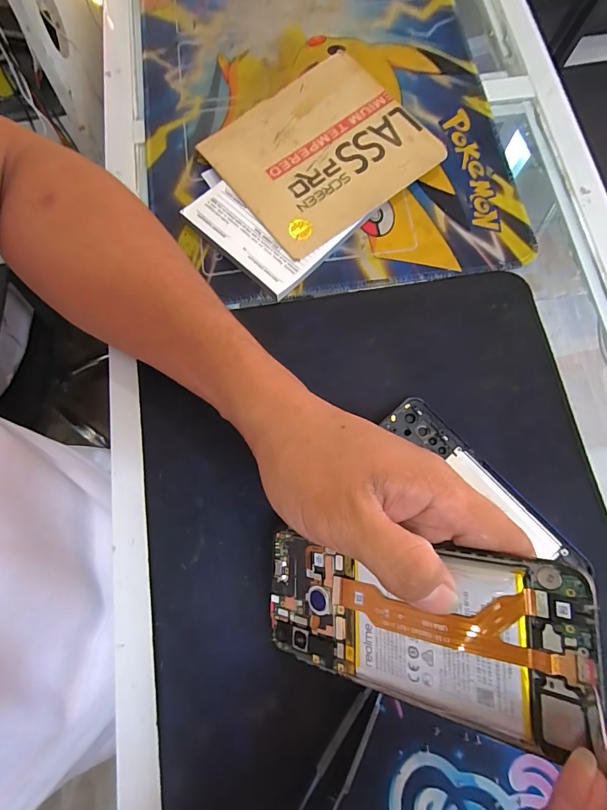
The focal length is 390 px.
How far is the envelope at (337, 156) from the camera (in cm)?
31.4
